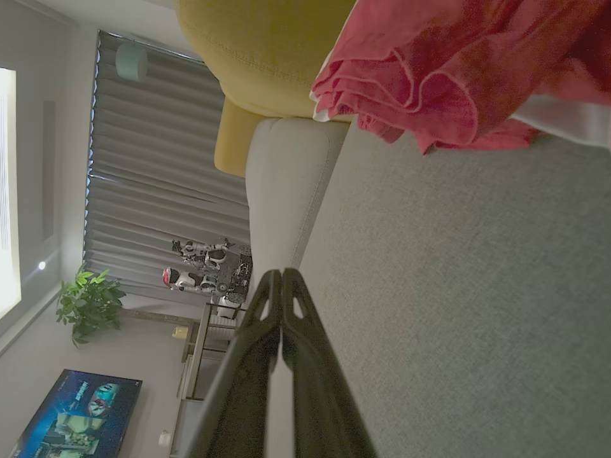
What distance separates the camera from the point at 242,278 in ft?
11.698

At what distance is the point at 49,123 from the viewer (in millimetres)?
3115

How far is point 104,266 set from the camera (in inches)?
154.97

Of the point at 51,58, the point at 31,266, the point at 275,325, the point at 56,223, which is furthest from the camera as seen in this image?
the point at 56,223

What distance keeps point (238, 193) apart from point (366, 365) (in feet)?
12.567

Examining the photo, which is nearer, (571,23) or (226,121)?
(571,23)

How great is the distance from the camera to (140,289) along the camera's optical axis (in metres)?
4.107

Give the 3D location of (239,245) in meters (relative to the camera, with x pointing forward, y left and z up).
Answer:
(3.738, 0.799, -0.196)

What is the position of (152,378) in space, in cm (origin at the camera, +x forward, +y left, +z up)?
(288.4, 152.1, -149.0)

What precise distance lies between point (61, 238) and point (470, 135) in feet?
15.669

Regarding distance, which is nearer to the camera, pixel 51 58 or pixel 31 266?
pixel 51 58

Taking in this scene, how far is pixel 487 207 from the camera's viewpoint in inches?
6.97

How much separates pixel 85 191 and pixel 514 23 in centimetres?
443.2

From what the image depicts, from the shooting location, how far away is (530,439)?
0.130 m

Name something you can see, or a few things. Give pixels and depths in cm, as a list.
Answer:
- garment (475, 70): 12.1 cm

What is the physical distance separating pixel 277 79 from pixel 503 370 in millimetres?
541

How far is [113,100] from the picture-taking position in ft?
11.155

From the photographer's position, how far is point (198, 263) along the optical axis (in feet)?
12.222
